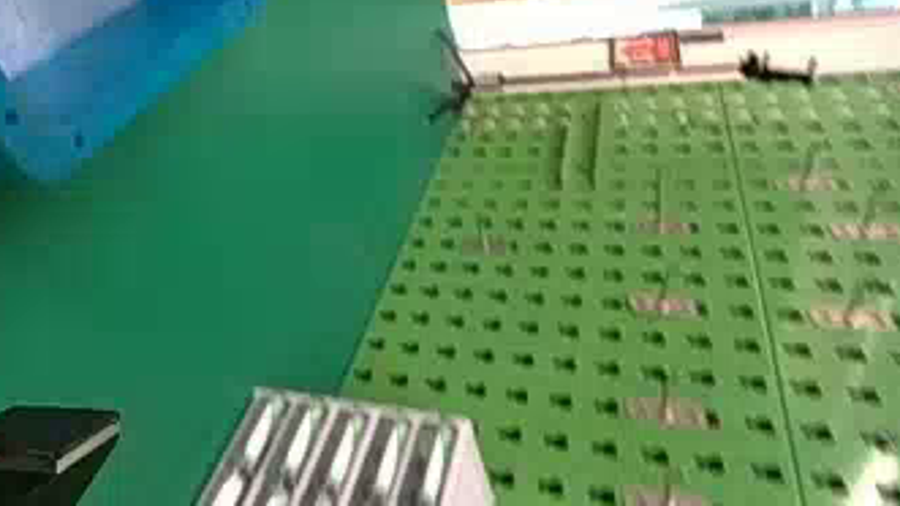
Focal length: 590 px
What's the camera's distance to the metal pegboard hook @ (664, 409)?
0.630 metres
